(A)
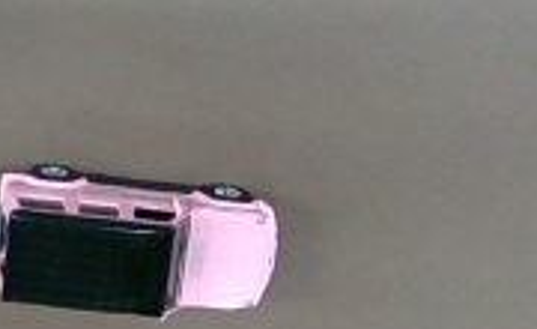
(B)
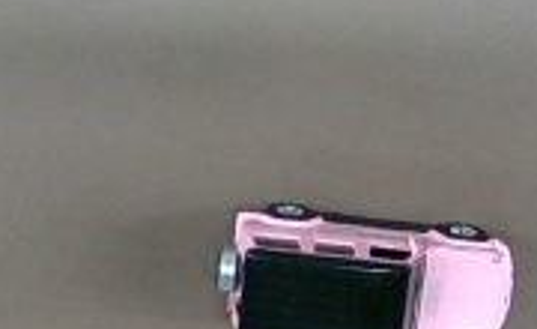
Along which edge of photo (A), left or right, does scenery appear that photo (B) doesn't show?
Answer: right
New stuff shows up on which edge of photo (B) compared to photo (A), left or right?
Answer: left
